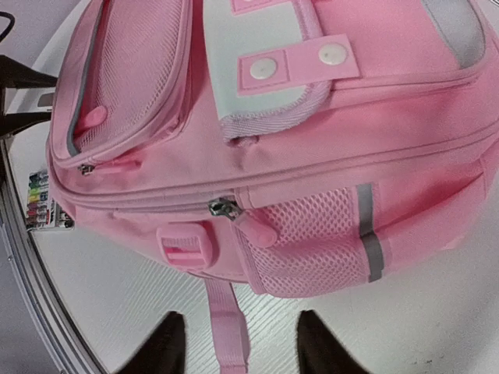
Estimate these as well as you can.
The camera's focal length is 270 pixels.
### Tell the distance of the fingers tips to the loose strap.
The loose strap is located 15.5 centimetres from the end effector's fingertips.

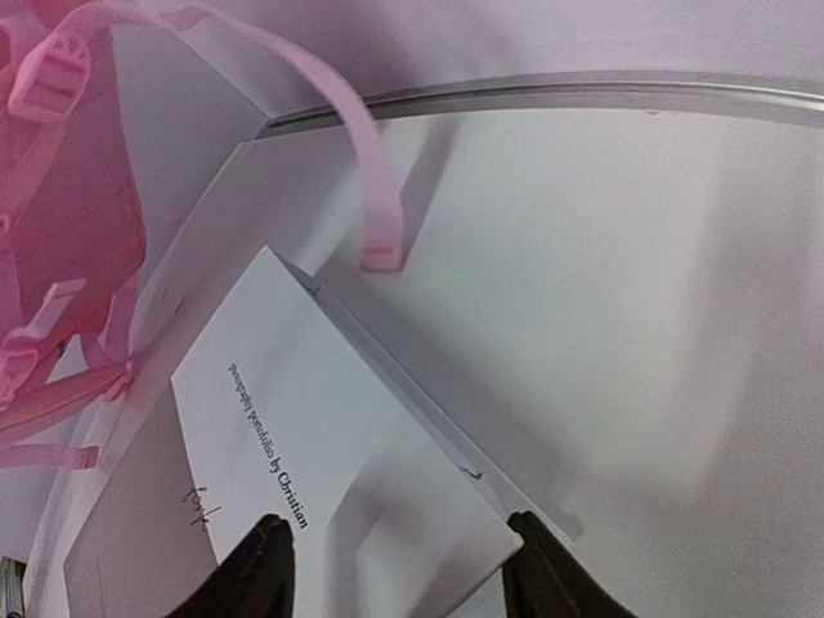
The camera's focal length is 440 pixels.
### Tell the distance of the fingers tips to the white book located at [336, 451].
The white book located at [336, 451] is located 3.8 centimetres from the end effector's fingertips.

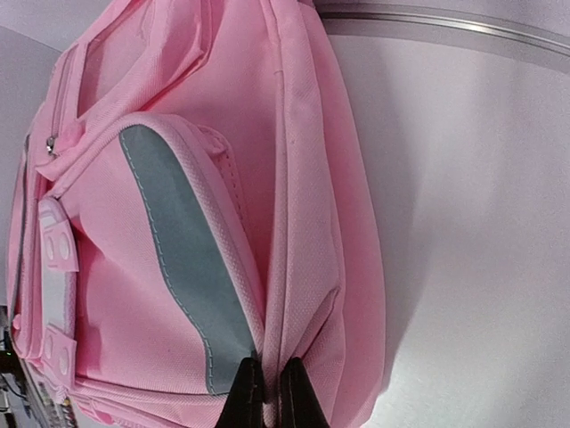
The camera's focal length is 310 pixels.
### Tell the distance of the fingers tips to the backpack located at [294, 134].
The backpack located at [294, 134] is located 8.1 centimetres from the end effector's fingertips.

